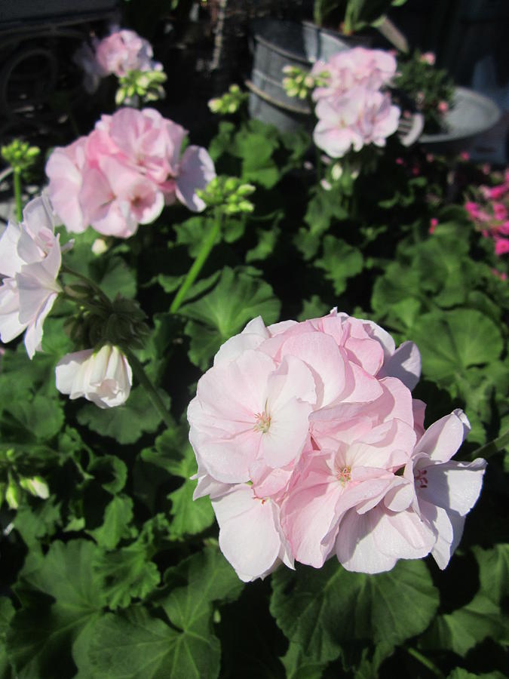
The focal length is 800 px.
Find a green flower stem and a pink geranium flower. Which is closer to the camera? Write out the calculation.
Green flower stem: pixel (197, 264), depth: about 44.4 cm
Pink geranium flower: pixel (326, 450), depth: about 26.7 cm
Comparison: 26.7 < 44.4
Closer to the camera: pink geranium flower
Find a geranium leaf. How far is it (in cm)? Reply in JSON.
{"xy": [352, 606], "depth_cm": 34.8}
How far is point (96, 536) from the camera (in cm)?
41.1
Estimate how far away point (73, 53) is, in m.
0.550
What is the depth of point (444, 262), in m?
0.522
